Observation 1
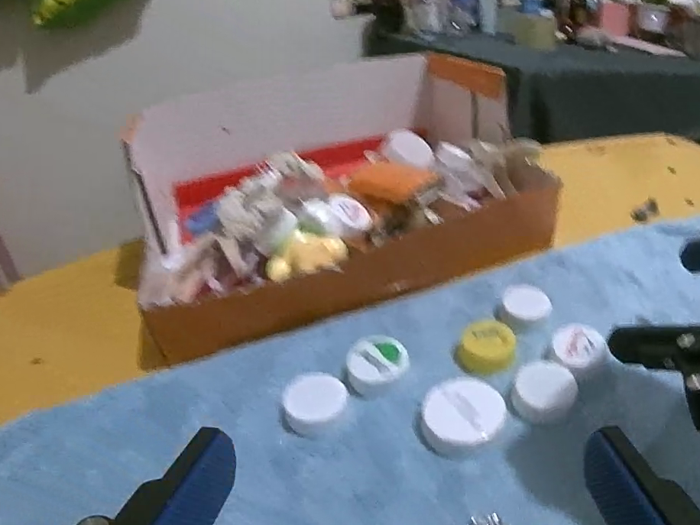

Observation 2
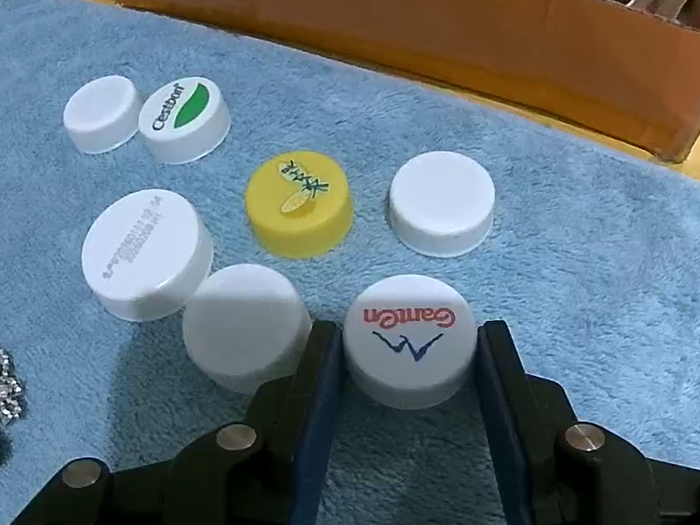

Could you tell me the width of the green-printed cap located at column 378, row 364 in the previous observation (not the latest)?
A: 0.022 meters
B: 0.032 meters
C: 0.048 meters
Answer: B
